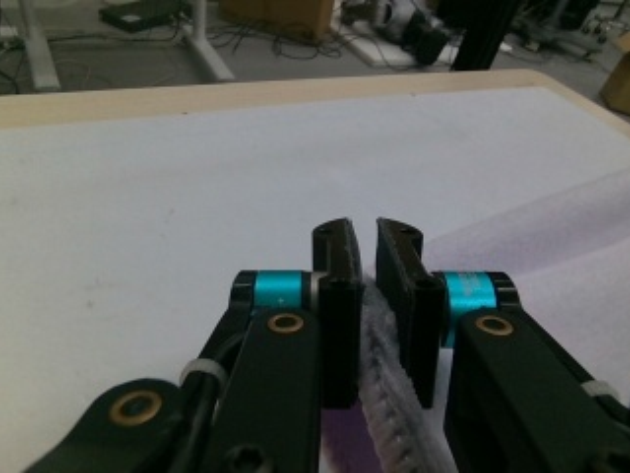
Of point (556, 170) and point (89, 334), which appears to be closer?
point (89, 334)

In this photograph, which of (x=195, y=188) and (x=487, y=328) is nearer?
(x=487, y=328)

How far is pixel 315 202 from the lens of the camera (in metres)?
0.244

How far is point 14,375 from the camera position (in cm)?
14.6

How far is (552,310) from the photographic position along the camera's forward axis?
0.191 meters

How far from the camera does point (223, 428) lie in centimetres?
5.0

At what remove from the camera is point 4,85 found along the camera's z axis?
53.31 inches

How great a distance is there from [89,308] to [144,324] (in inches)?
0.90

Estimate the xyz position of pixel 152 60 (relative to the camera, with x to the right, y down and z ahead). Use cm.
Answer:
(-64.5, -70.1, 170.0)

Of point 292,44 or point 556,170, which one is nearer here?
point 556,170

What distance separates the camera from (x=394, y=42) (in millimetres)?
2300

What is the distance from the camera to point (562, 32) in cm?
311.2

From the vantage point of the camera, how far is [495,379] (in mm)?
57

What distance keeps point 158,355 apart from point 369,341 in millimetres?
105

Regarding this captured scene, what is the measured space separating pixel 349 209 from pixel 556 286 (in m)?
0.111

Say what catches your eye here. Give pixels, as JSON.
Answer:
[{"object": "towel", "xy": [595, 209]}]

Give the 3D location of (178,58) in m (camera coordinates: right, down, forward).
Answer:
(-0.560, -0.731, 1.753)

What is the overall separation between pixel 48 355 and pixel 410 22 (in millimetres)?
2437
